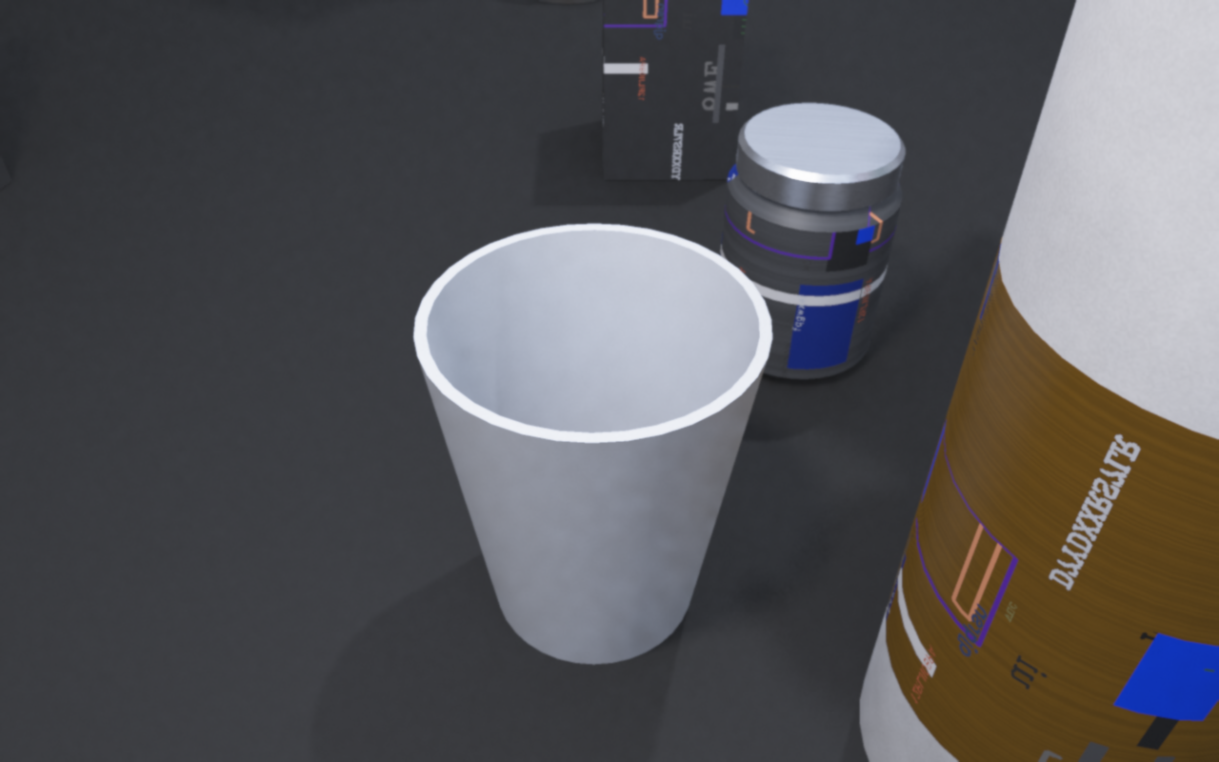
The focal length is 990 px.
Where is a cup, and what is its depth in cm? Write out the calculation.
Position in the image: (593, 365)
Opposite edges: (557, 227), (684, 612)
Span in pixels = sqrt((684 - 557)^2 + (612 - 227)^2) = 405 px
True span: about 12.2 cm
Distance from the camera = focal length * true span / span in pixels = 990 * 12.2 / 405 = 29.8 cm
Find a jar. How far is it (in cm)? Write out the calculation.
Position in the image: (814, 230)
Opposite edges: (773, 376), (833, 104)
Span in pixels = sqrt((833 - 773)^2 + (376 - 104)^2) = 279 px
True span: about 10.6 cm
Distance from the camera = focal length * true span / span in pixels = 990 * 10.6 / 279 = 37.6 cm
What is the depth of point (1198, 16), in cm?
13.0
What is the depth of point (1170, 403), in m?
0.154
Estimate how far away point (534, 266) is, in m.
0.289
